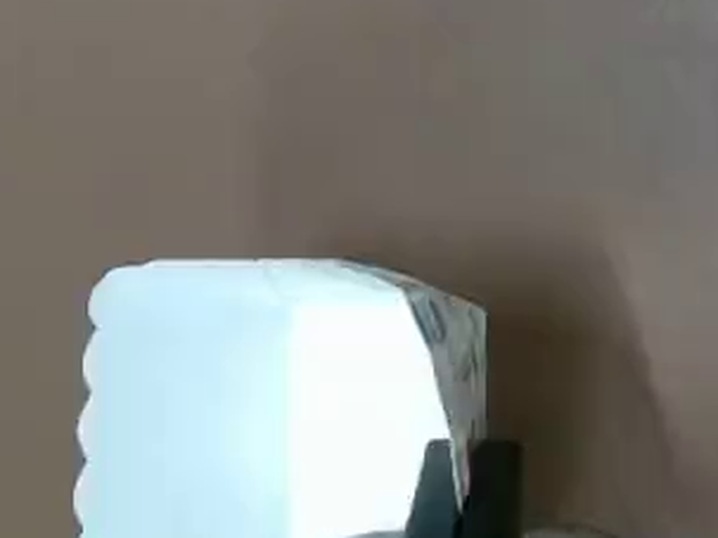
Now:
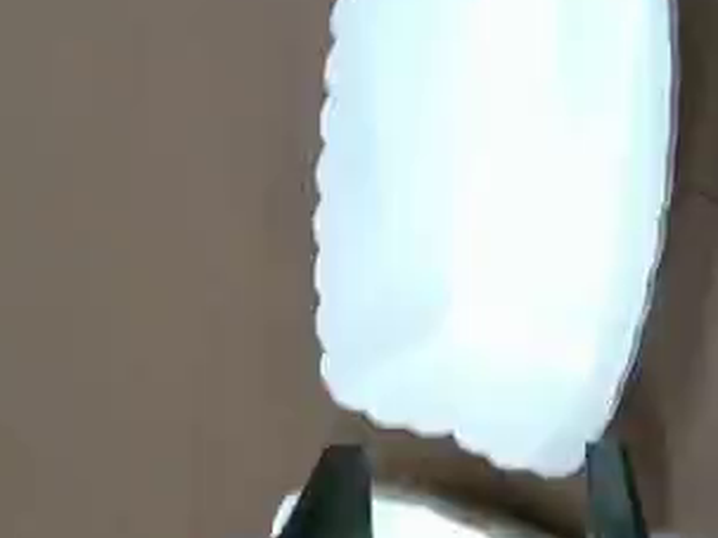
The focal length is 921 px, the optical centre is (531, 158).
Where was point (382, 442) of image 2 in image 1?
out of view
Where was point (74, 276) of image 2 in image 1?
out of view
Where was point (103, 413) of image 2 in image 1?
out of view
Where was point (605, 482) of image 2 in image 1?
on the gripper
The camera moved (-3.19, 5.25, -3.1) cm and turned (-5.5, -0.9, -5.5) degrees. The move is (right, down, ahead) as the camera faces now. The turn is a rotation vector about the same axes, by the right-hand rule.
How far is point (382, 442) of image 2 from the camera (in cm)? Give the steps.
Match in image 1: out of view, so can't triangulate
Depth ≈ 28.1 cm
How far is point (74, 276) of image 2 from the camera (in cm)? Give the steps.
Match in image 1: out of view, so can't triangulate
Depth ≈ 33.2 cm
